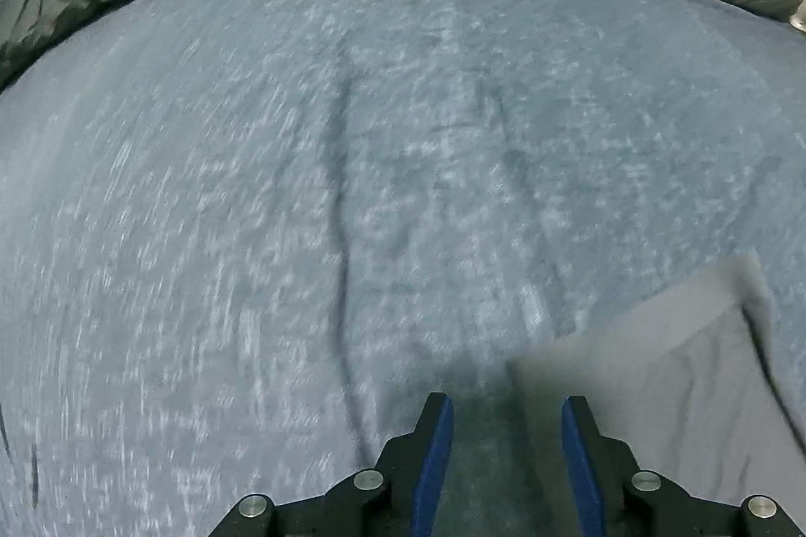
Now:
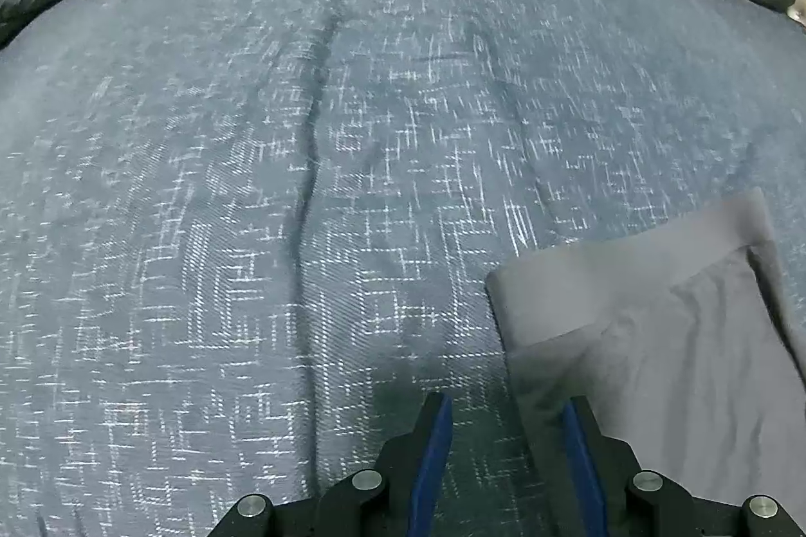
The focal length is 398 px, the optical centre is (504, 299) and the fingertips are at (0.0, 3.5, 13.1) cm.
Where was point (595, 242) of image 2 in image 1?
[602, 314]
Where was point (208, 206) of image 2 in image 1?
[253, 296]
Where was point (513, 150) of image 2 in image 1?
[527, 229]
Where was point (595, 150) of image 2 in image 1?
[603, 218]
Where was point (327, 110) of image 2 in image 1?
[352, 191]
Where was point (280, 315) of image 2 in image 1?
[331, 398]
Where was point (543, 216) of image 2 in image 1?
[556, 292]
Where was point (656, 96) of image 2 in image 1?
[660, 144]
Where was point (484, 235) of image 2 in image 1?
[504, 316]
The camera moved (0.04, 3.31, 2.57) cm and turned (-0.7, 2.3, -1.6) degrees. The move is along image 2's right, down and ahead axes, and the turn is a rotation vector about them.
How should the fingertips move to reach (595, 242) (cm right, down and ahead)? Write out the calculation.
In image 1: (602, 314)
Lens distortion: small
Corrected for the turn = (602, 314) rotated by (0.7, -2.3, 1.6) degrees = (585, 312)
Shift in y = 312 − 242 = 70 px
Pixels from centre = 312 − 299 = 13 px
Depth = (focal length × move down − pixels from centre × move ahead) ÷ shift = (398 × 3.31 − 13 × 2.57) ÷ 70 = (1317.38 − 33.41) ÷ 70 = 1283.97 ÷ 70 = 18.3 cm
Right of the camera ≈ 4.4 cm
Down from the camera ≈ -2.7 cm
From the fingertips = (right, down, depth) − fingertips = (4.4, -2.7, 18.3) − (0.0, 3.5, 13.1) = (4.4, -6.2, 5.2) cm
Would the fingertips close on that exact spot? no
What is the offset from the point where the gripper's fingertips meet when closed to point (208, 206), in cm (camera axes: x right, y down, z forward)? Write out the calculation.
In image 1: (253, 296)
Lens distortion: too large to triangulate
Estimated depth ≈ 13.5 cm
Right of the camera ≈ -12.9 cm
Down from the camera ≈ -4.0 cm
From the fingertips = (right, down, depth) − fingertips = (-12.9, -4.0, 13.5) − (0.0, 3.5, 13.1) = (-12.9, -7.5, 0.4) cm
Would the fingertips close on that exact spot? no
